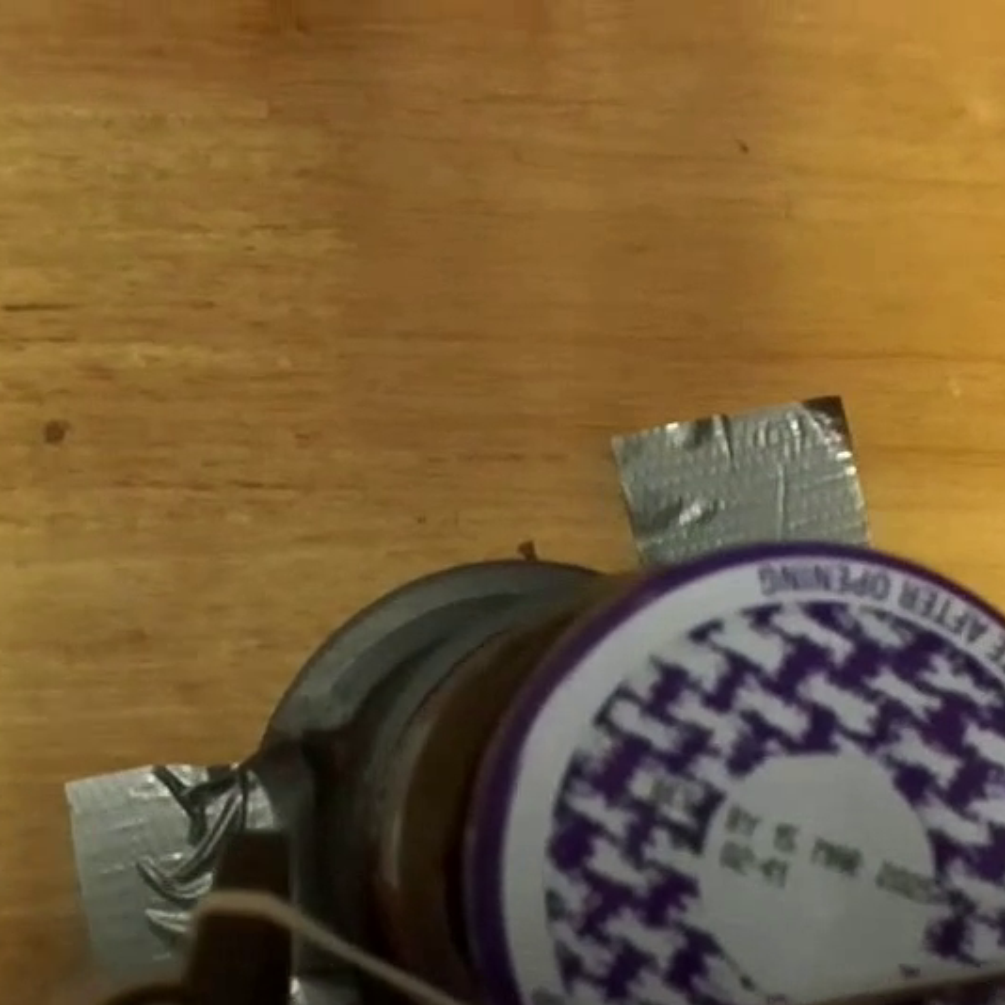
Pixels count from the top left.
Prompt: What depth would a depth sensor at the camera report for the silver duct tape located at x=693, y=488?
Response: 27.6 cm

